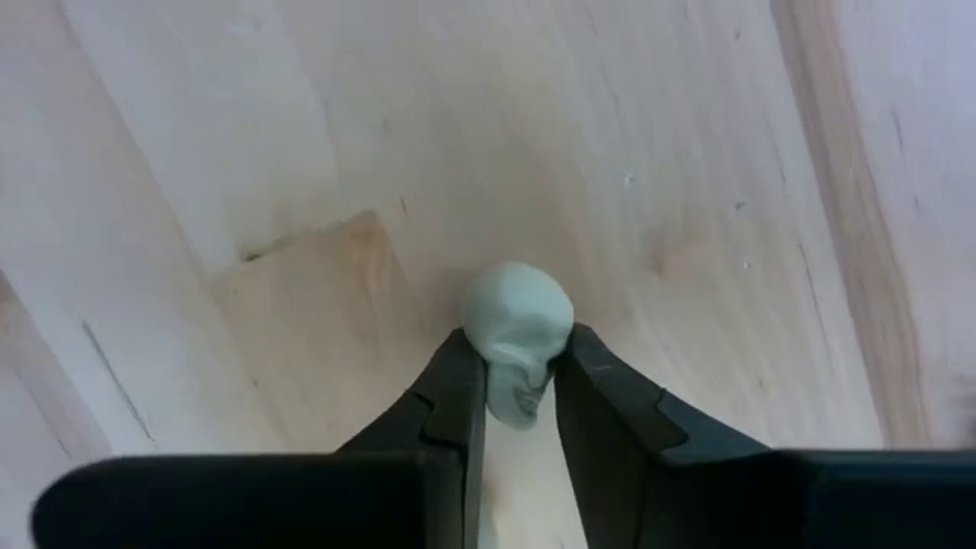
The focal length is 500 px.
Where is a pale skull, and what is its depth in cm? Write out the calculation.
Pixel: (519, 339)
Edge pixels: (464, 323), (553, 359)
Apparent span = √((553 − 464)² + (359 − 323)²) = 96 px
Physical span ≈ 2.0 cm
Depth = focal length × physical span ÷ apparent span = 500 × 2.0 ÷ 96 = 10.4 cm
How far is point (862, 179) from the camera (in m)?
0.10
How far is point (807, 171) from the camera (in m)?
0.10
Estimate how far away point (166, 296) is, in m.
0.11
